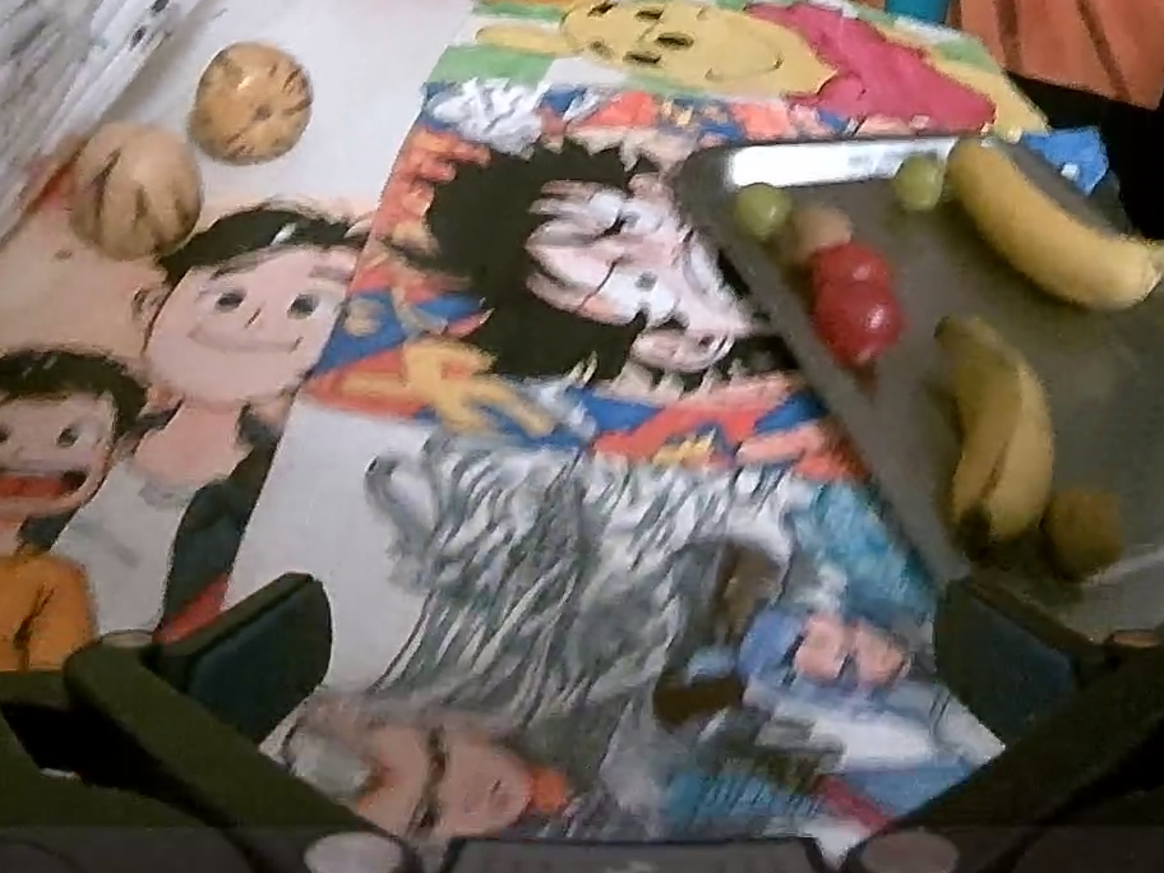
Operator: Counting pixel columns from the left edge, does the banana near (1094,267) come after the middle column?
Robot: yes
Operator: In which direction, leftward or rightward from the camera, would a sideways sweep of the red fruit near (860,324) bring it into contact with the banana?
Robot: rightward
Operator: If the arm picks up objects in order from the left of the image to the right, which does it grab first, the small brown round fruit near (250,111) or the red fruit near (860,324)?
Robot: the small brown round fruit
Operator: Which has less clearance from the photo's top edge, the red fruit near (860,324) or the small brown round fruit near (250,111)?
Robot: the small brown round fruit
